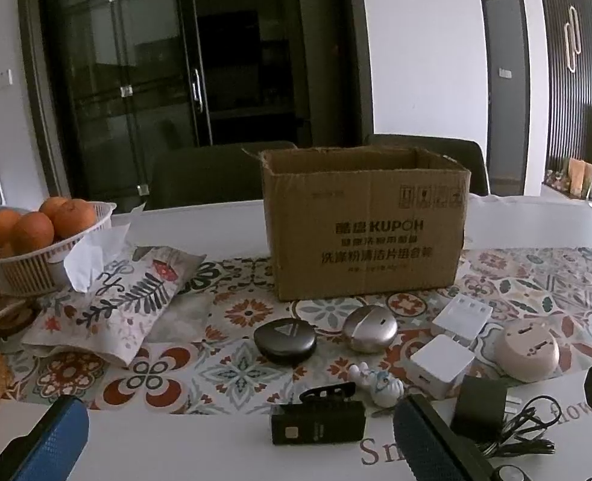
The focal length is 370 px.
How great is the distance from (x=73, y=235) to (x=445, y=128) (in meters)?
1.615

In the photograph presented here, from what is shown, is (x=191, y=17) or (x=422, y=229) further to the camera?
(x=191, y=17)

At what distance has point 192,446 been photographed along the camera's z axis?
0.803ft

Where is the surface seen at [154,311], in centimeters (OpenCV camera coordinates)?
(-15.0, 7.4, 37.0)

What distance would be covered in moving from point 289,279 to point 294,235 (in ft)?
0.177

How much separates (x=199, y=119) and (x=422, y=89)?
1021 mm

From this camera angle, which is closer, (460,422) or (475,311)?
(460,422)

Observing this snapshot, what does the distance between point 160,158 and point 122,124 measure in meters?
0.953

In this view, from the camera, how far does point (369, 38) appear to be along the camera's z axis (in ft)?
4.656

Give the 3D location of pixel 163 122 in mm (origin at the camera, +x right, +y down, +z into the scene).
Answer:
(-601, -576, 1613)

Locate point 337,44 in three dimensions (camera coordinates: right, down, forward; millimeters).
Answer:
(233, -962, 1638)

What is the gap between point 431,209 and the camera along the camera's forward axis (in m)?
0.389

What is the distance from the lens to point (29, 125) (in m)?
1.419

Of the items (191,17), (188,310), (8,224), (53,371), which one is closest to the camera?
(53,371)

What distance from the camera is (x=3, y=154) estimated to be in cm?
144.3

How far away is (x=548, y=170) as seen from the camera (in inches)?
97.10

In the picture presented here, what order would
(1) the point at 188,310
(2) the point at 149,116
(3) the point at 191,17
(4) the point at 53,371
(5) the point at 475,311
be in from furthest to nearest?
(2) the point at 149,116 > (3) the point at 191,17 > (1) the point at 188,310 > (5) the point at 475,311 > (4) the point at 53,371

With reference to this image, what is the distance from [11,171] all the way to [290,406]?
1.967 m

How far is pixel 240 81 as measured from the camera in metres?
1.630

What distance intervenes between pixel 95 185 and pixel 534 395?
76.54 inches

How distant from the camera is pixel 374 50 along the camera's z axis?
144.0 centimetres

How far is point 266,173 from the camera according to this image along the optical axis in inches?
14.80

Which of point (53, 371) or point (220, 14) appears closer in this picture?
point (53, 371)
